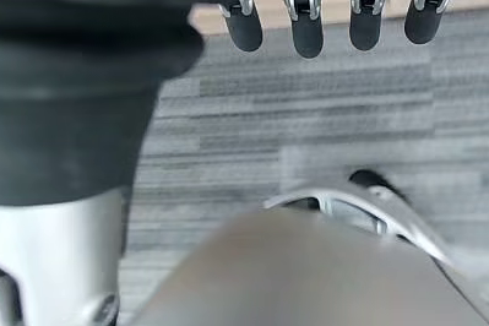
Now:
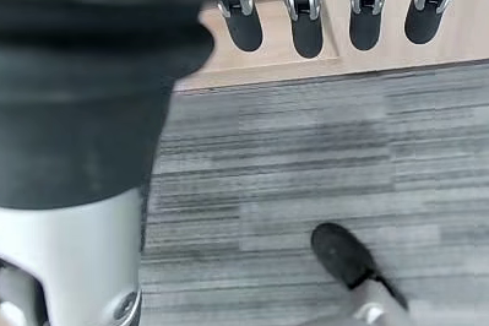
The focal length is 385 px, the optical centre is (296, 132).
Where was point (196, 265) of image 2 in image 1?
[237, 204]
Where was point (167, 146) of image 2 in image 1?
[210, 88]
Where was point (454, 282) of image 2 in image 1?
out of view
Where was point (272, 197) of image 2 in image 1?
[311, 141]
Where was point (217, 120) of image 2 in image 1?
[257, 65]
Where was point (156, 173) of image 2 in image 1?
[197, 116]
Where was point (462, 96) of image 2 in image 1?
out of view
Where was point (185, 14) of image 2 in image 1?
on the gripper
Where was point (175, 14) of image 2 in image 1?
on the gripper
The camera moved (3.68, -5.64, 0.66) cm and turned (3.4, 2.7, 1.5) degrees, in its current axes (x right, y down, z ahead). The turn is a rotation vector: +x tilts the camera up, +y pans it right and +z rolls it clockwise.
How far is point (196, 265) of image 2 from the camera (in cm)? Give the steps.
In image 1: (237, 204)
Lens distortion: small
Corrected for the turn = (237, 204) rotated by (-3.4, -2.7, -1.5) degrees = (220, 230)
Parallax in y = 230 - 265 = -35 px
Pixels from centre = 230 - 132 = 98 px
Depth = (focal length × move down - pixels from centre × move ahead) / parallax = (385 × (-5.64) - 98 × 0.66) / (-35) = (-2171.4 - 64.68) / (-35) = -2236.08 / (-35) = 63.9 cm
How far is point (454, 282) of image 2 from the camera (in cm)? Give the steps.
In image 1: out of view, so can't triangulate
Estimated depth ≈ 58.3 cm
